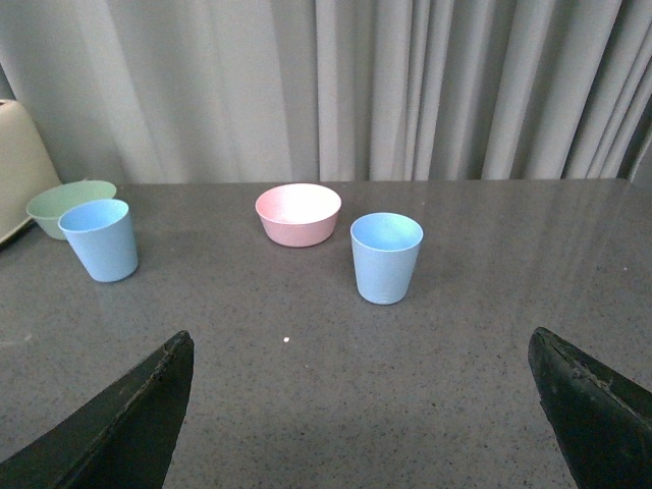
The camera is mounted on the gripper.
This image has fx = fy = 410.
The blue cup located at (385, 238): left or right of the hand?
[1] right
[2] left
1
how much further forward from the jaw tips to the blue cup located at (385, 238)
[1] 717 mm
[2] 341 mm
2
